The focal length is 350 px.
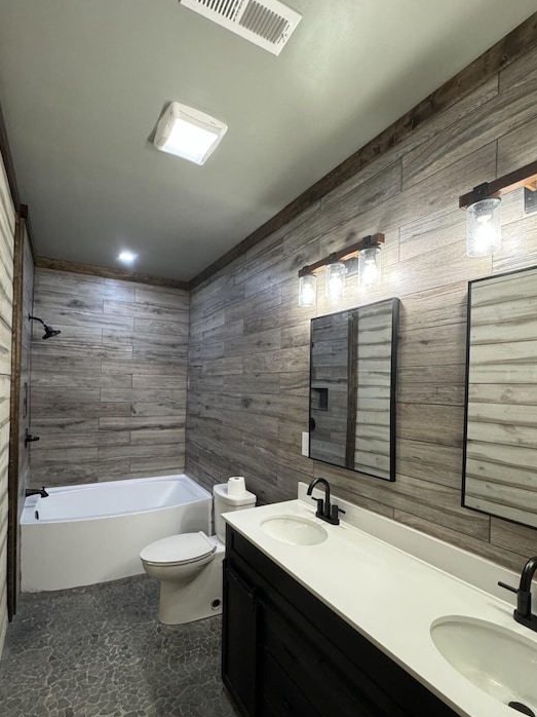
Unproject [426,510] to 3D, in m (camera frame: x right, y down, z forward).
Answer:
(0.62, 0.60, 1.39)

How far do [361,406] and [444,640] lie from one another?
94 centimetres

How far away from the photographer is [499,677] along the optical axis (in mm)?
956

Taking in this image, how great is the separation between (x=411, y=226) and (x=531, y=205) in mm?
459

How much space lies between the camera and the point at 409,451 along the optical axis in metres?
1.48

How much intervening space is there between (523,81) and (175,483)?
372cm

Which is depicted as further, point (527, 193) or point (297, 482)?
point (297, 482)

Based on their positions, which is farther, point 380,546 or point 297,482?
point 297,482

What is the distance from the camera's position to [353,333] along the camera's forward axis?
71.1 inches

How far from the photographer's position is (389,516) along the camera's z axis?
152 cm

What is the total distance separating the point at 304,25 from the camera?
1263mm

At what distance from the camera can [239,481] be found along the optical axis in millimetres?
2354

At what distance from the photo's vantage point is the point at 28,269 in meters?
2.71

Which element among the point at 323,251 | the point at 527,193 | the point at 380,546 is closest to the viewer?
the point at 527,193

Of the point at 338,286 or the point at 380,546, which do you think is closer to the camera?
the point at 380,546

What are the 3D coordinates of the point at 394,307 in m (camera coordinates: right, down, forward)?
(0.54, -0.21, 1.60)

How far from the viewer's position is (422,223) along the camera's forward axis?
155 centimetres

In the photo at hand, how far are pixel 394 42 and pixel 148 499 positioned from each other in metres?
3.74

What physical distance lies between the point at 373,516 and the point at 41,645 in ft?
6.72

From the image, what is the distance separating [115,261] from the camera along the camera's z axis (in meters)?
3.44

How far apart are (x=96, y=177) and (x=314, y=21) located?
1.42 metres

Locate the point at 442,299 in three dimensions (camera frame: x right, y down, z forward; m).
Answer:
(0.66, -0.22, 1.44)

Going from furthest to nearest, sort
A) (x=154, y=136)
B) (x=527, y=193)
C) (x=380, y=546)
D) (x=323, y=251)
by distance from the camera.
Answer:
(x=323, y=251)
(x=154, y=136)
(x=380, y=546)
(x=527, y=193)
